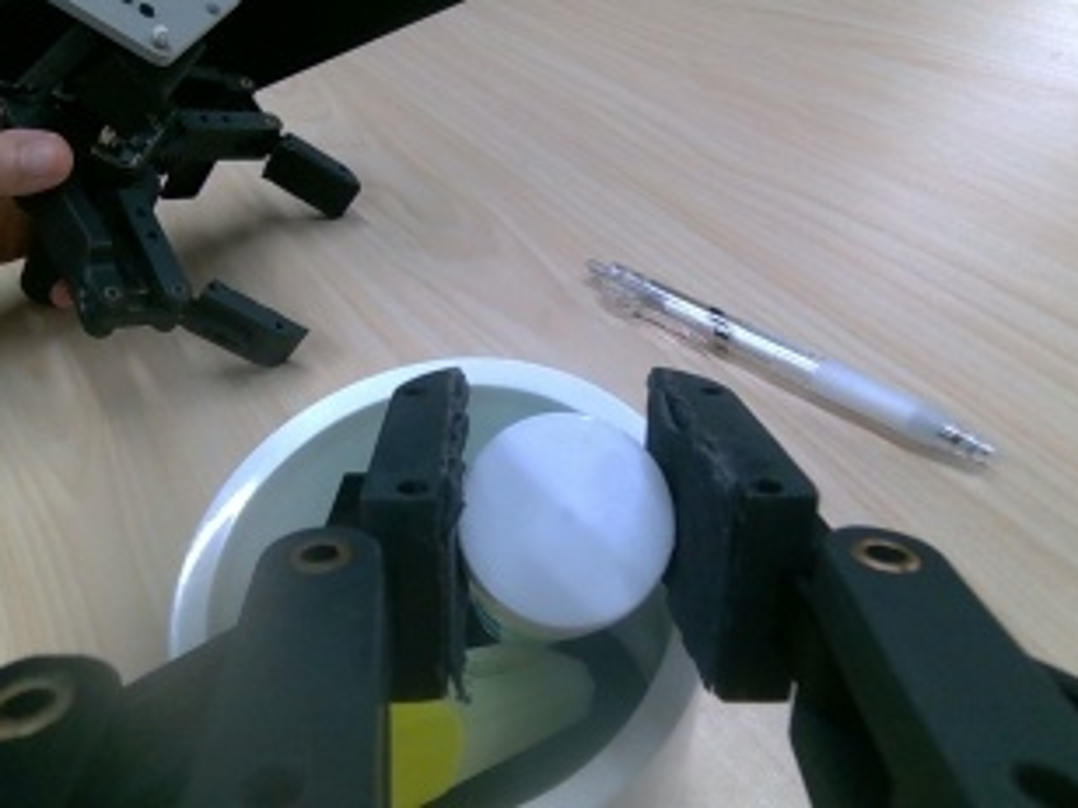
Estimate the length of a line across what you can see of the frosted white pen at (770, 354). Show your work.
Physical size ≈ 14.0 cm
Edge pixels: (597, 277), (990, 453)
Size in the image = √((990 - 597)² + (453 - 277)²) = 431 px
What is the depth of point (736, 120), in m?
0.36
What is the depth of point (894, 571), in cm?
6.8
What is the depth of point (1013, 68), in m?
0.35
